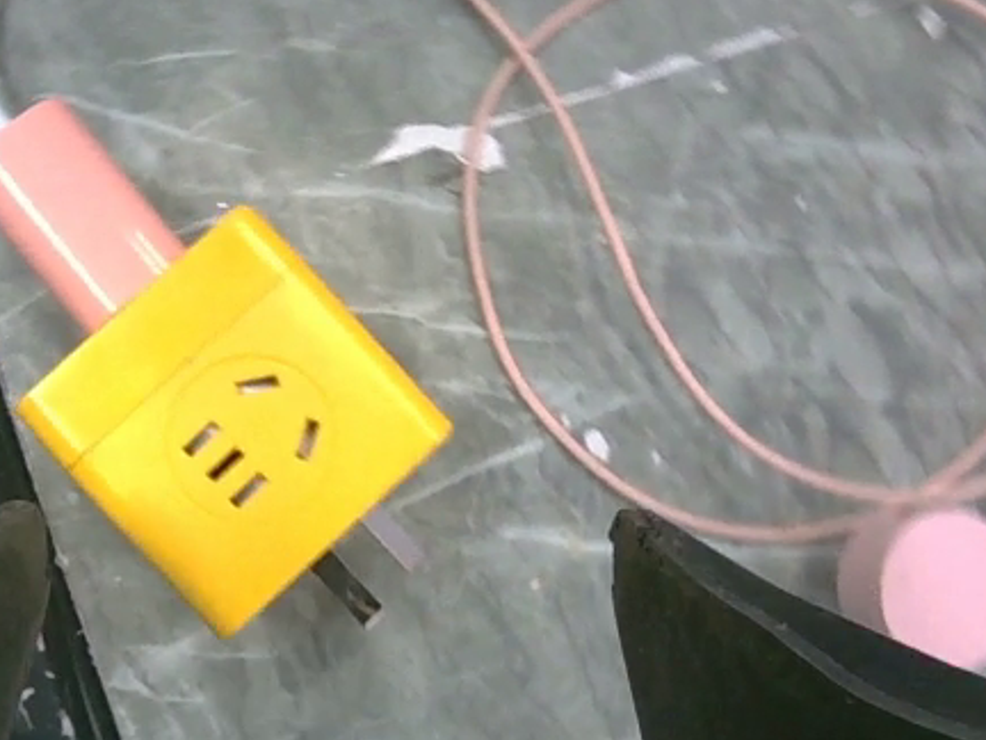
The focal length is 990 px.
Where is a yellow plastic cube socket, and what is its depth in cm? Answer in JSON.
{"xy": [233, 416], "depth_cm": 18.2}
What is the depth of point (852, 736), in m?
0.076
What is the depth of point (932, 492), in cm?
25.4
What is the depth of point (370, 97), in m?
0.245
